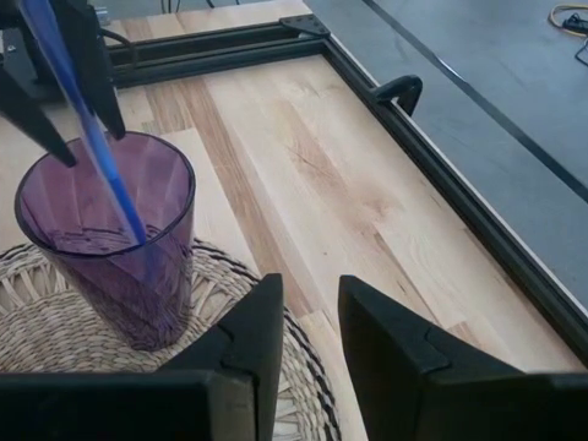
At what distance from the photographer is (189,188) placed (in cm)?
20.9

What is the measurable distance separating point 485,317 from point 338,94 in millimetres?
331

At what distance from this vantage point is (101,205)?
245mm

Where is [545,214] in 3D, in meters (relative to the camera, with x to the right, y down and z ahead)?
(1.021, -0.022, 1.653)

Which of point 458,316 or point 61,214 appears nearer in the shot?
point 61,214

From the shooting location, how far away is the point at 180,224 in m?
0.197

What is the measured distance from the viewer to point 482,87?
2177 millimetres

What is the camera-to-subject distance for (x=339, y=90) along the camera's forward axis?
54.5 centimetres

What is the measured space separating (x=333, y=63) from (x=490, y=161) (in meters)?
1.491

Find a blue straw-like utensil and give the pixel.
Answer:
(91, 135)

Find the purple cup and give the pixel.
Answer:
[114, 233]

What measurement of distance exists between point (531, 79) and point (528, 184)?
2.882 feet

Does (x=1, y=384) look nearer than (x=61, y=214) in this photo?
Yes

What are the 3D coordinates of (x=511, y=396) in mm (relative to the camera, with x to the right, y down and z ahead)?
(22, 18, 41)

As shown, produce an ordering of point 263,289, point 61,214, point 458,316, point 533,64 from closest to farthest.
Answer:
1. point 263,289
2. point 61,214
3. point 458,316
4. point 533,64

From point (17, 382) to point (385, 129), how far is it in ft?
1.661

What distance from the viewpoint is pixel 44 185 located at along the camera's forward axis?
0.679ft

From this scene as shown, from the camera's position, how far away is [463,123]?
1966mm

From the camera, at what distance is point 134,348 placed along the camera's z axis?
29.6 cm
